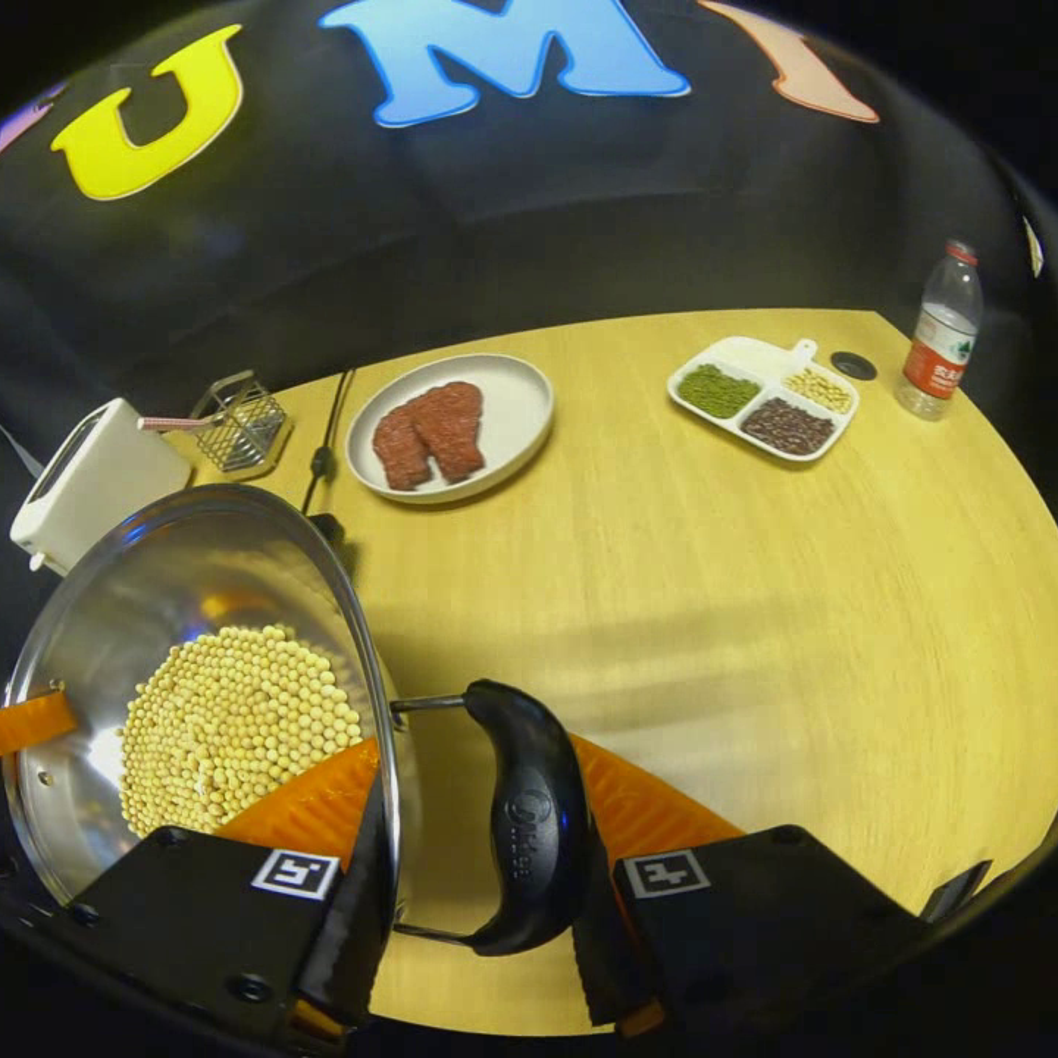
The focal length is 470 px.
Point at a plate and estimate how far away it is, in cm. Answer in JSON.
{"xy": [512, 397], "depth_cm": 44.8}
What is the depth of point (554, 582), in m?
0.32
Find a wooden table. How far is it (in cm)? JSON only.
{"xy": [783, 617], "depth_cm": 25.1}
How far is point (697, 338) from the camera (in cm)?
44.9
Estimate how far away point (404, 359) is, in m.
0.58
